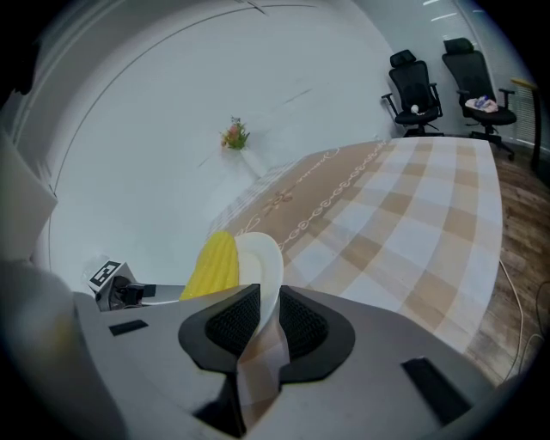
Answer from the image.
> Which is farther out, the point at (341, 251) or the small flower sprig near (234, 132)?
the small flower sprig near (234, 132)
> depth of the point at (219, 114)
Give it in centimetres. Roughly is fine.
about 63 cm
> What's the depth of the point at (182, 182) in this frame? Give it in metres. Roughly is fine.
about 0.70 m
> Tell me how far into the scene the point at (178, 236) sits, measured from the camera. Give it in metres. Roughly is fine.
about 0.78 m
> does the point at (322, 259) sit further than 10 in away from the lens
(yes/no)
no
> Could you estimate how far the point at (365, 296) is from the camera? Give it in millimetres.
about 78 mm
